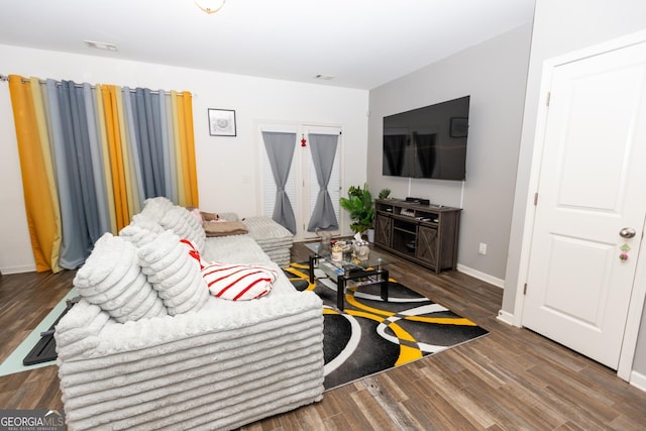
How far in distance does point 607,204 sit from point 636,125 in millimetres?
480

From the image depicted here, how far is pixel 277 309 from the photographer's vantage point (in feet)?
4.77

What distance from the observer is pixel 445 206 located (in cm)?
377

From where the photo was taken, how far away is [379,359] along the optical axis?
2.00 metres

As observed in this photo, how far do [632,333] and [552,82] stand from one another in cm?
171

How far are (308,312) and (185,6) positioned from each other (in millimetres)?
2599

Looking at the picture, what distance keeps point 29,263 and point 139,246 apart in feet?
10.7

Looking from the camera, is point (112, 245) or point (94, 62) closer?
point (112, 245)

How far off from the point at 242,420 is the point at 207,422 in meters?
0.17

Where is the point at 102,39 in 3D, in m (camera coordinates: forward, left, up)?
(3.04, 2.27, 1.81)

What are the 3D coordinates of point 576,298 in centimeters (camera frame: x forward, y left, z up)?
(207, -178, -58)

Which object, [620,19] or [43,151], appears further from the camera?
[43,151]

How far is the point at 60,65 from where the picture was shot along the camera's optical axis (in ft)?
11.1

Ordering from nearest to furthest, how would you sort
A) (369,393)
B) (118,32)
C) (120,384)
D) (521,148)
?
1. (120,384)
2. (369,393)
3. (521,148)
4. (118,32)

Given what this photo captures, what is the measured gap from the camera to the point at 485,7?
248 centimetres

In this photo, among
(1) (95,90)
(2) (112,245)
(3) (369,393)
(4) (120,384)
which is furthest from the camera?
(1) (95,90)

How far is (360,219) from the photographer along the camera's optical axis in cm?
498

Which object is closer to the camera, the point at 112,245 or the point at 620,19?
the point at 112,245

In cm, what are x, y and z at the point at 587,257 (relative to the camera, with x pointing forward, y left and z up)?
(200, -179, -29)

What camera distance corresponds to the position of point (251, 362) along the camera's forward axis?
55.4 inches

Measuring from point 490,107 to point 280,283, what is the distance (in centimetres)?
288

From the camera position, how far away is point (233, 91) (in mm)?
4250

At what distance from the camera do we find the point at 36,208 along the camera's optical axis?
11.2ft
